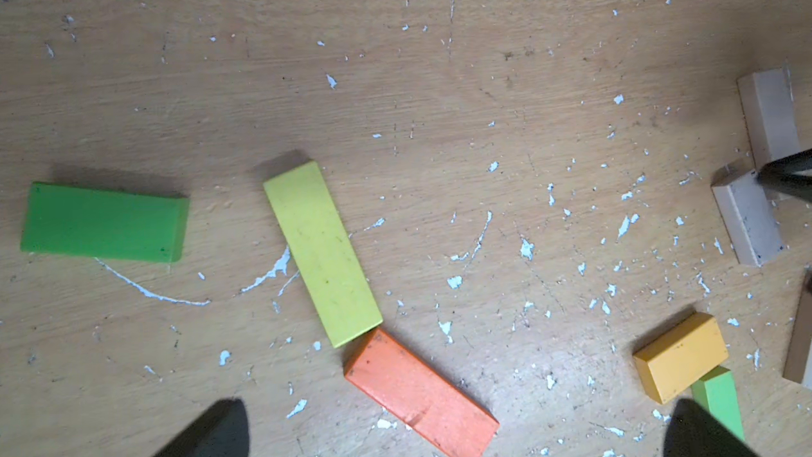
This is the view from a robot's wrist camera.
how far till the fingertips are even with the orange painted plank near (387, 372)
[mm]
100 mm
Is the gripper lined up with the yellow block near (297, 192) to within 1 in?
no
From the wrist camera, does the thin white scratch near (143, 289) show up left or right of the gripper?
left
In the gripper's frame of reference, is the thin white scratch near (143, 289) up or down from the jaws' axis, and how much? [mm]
55 mm down
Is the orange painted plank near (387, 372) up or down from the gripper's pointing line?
down
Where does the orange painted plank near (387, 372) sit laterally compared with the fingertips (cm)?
3.2 cm left
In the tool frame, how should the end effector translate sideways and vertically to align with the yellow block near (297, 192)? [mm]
77 mm left / 20 mm down
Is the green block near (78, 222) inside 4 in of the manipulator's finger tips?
no
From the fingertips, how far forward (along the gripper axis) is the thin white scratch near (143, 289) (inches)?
4.2 in
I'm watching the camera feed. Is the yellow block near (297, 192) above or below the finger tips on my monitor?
above
